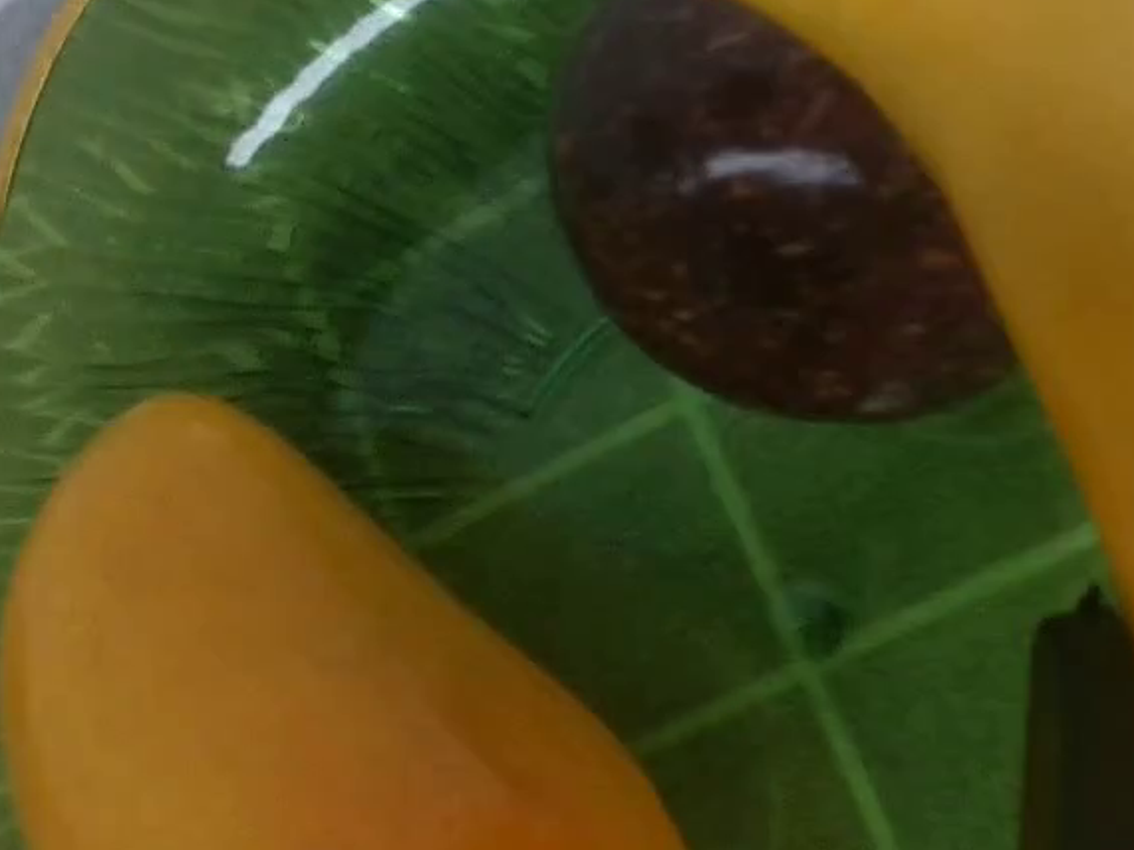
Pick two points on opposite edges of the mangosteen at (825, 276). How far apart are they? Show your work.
Real size ≈ 6.4 cm
Edge pixels: (563, 72), (975, 393)
Size in pixels = sqrt((975 - 563)^2 + (393 - 72)^2) = 522 px
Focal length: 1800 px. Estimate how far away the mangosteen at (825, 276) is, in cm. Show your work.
Distance = focal length * real size / size in pixels = 1800 * 6.4 / 522 = 22.1 cm
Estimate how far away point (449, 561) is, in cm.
27.1
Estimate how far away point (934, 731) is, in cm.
24.0
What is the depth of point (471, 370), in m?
0.272
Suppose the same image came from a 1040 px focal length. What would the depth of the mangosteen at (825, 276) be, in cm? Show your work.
Distance = focal length * real size / size in pixels = 1040 * 6.4 / 522 = 12.8 cm
